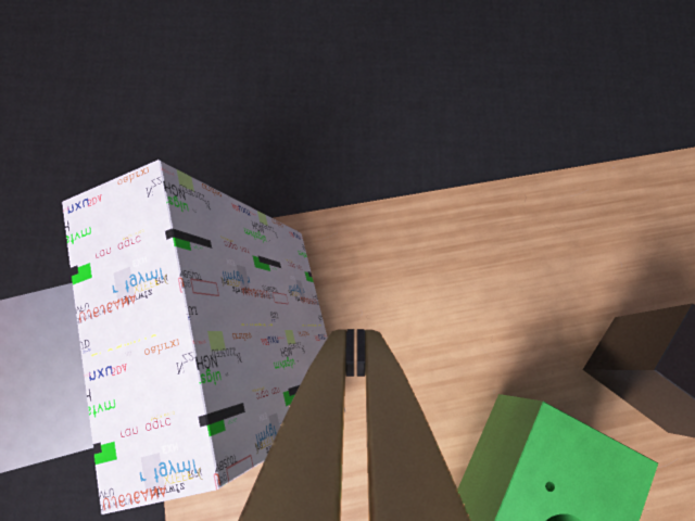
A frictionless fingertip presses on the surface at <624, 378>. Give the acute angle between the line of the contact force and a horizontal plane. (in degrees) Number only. 0
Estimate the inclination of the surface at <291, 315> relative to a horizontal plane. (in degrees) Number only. 71
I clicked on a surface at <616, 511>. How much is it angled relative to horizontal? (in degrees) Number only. 0
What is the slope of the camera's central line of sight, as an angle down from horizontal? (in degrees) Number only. 76
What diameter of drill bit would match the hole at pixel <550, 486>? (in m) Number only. 0.005
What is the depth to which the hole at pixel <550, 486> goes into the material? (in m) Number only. 0.004
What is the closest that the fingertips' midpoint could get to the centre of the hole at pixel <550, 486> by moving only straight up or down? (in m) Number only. 0.123
